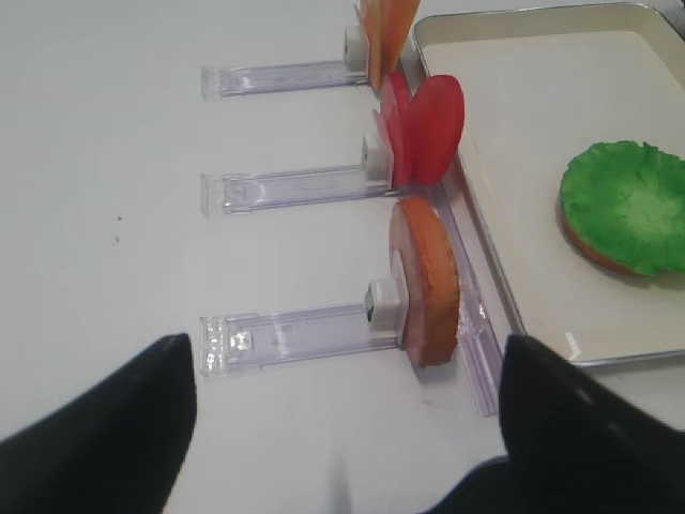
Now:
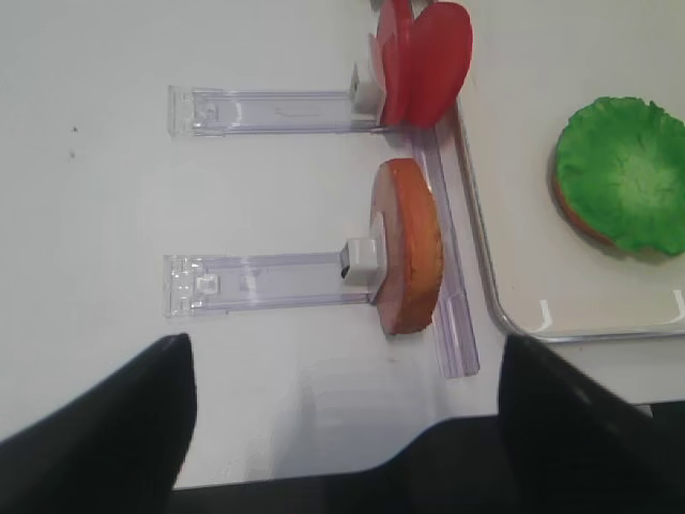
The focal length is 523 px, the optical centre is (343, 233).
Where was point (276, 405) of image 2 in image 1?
[314, 454]
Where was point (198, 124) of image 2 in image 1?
[228, 204]
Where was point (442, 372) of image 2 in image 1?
[479, 410]
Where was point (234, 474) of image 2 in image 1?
out of view
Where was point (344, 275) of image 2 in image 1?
[370, 318]
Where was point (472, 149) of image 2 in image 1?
[481, 201]
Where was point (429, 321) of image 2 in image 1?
[455, 346]
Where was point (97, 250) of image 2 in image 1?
[139, 318]
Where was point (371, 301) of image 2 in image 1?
[400, 344]
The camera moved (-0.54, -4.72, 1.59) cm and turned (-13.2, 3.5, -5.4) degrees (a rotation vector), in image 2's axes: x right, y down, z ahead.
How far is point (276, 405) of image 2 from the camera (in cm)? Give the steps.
In image 1: (314, 454)
Lens distortion: small
With the camera's turn undone = (314, 454) rotated by (13.2, -3.5, 5.4) degrees = (271, 319)
Shift in y = 319 - 405 = -86 px
Pixels from centre = 319 - 233 = 86 px
Depth = (focal length * move down - pixels from centre * move ahead) / shift = (523 * (-4.72) - 86 * 1.59) / (-86) = (-2468.56 - 136.74) / (-86) = -2605.3 / (-86) = 30.3 cm
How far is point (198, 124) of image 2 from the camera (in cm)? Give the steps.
In image 1: (228, 204)
Lens distortion: small
With the camera's turn undone = (228, 204) rotated by (13.2, -3.5, 5.4) degrees = (197, 65)
Shift in y = 65 - 124 = -59 px
Pixels from centre = 65 - 233 = -168 px
Depth = (focal length * move down - pixels from centre * move ahead) / shift = (523 * (-4.72) - (-168) * 1.59) / (-59) = (-2468.56 - (-267.12)) / (-59) = -2201.44 / (-59) = 37.3 cm
